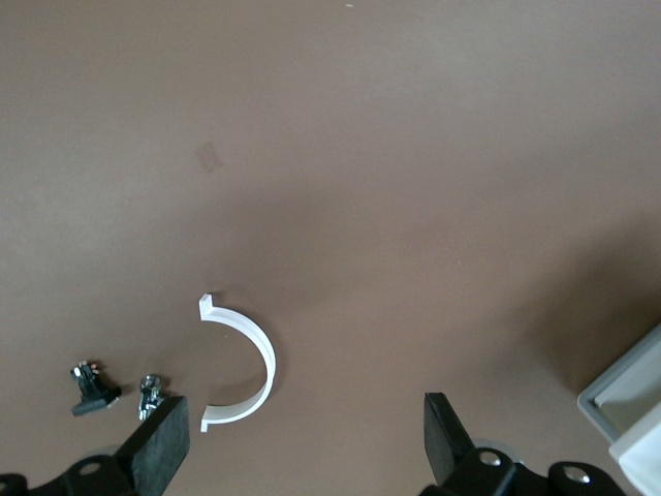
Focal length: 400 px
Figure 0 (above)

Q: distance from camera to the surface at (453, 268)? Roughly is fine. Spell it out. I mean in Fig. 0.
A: four hundred eighty-three millimetres
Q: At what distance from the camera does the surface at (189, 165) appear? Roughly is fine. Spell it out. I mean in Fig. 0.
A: four hundred forty-seven millimetres
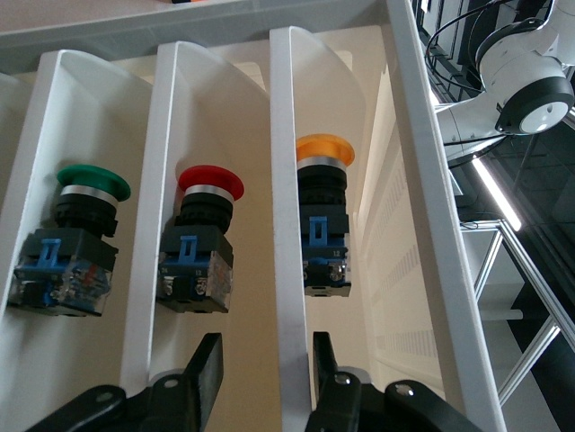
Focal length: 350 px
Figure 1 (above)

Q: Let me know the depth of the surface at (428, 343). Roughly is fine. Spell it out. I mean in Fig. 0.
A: five hundred fourteen millimetres
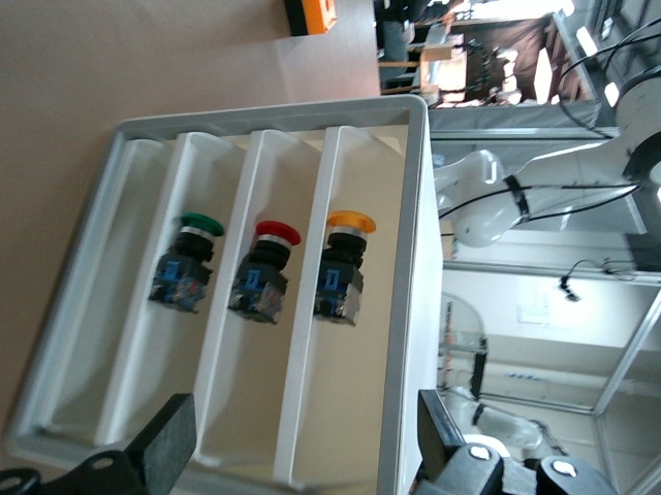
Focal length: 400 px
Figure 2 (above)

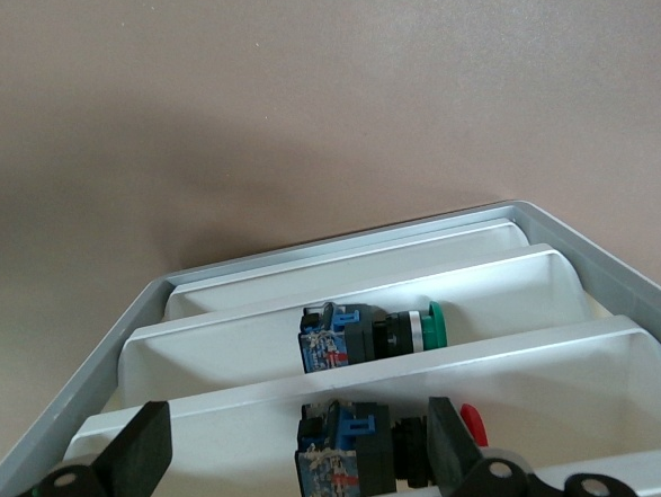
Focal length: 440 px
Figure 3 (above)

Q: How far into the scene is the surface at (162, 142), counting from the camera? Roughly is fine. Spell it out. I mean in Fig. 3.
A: three hundred two millimetres
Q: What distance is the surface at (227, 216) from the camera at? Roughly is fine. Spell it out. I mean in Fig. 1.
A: one hundred ninety-two millimetres
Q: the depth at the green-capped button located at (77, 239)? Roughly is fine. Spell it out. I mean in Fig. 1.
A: one hundred seventy millimetres
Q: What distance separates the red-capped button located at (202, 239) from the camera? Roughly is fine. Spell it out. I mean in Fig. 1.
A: one hundred seventy-two millimetres
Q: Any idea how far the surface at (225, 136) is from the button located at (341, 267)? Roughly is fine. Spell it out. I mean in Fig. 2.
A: one hundred sixty-three millimetres
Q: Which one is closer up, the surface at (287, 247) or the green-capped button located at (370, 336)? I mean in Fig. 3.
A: the green-capped button located at (370, 336)
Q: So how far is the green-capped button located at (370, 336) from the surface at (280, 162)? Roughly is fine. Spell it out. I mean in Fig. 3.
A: one hundred forty-six millimetres
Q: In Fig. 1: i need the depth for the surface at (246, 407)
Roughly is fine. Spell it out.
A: two hundred two millimetres
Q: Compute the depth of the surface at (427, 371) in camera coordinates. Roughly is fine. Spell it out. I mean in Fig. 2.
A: three hundred twenty-nine millimetres
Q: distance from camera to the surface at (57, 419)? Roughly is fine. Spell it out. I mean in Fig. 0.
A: five hundred fifty-two millimetres
